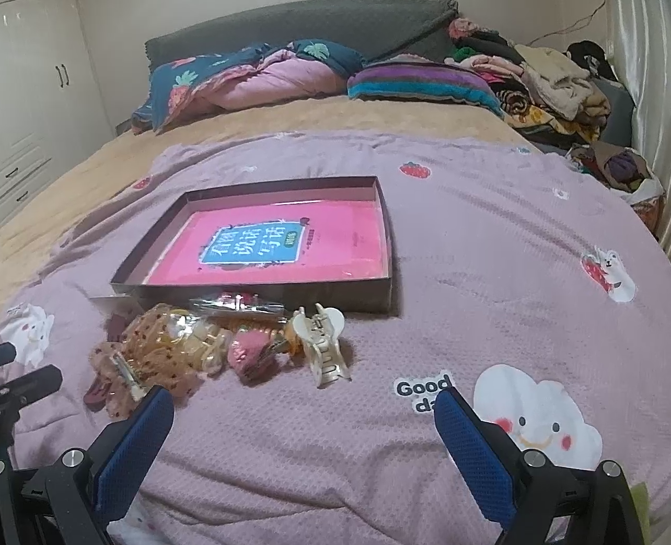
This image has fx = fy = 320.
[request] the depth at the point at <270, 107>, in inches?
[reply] The depth is 47.3 inches.
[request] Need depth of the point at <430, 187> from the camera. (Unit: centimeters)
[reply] 48.3 centimeters.
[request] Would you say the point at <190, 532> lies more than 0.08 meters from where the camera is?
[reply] yes
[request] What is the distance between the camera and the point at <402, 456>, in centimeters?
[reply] 19.0 centimeters, roughly.
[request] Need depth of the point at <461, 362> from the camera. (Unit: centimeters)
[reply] The camera is 24.4 centimeters from the point at <461, 362>.
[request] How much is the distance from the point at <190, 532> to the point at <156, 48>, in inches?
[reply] Close to 106.6 inches.
